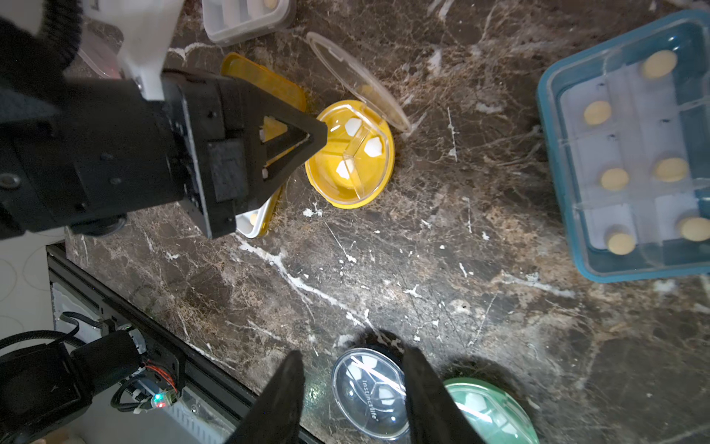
Find the distance between the blue pillbox at pixel (630,153) and the camera. Reply in plain English.
Maybe 13.2 cm.
Please compute the straight-line distance between the point at (443,401) and the blue pillbox at pixel (630,153). Reply in plain English.
About 16.0 cm apart.
how far away is the point at (385,347) from the camera in this shot
Reply in plain English.
It's about 21.6 cm away.
How far is the point at (388,388) to the point at (510,44)? Reply in plain English.
~24.2 cm
Say which is more distant from the camera: the point at (432,381) or the point at (579,103). Reply in plain English.
the point at (579,103)
I want to know how far the point at (443,401) is from the camera. Reply in plain English.
Maybe 6.8 cm.
depth of the point at (413,230)
Reply in plain English.
Estimated at 19.3 cm.
